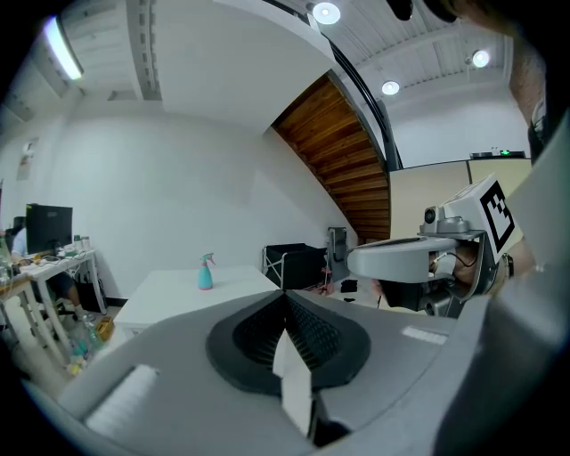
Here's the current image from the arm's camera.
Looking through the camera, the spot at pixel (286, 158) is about 206.1 centimeters away.
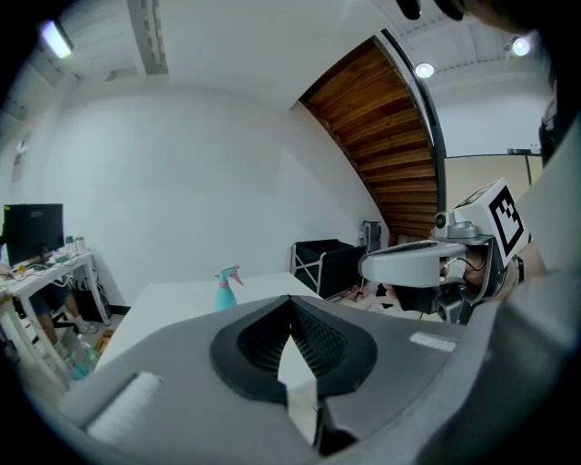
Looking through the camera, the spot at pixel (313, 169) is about 166.0 centimeters away.
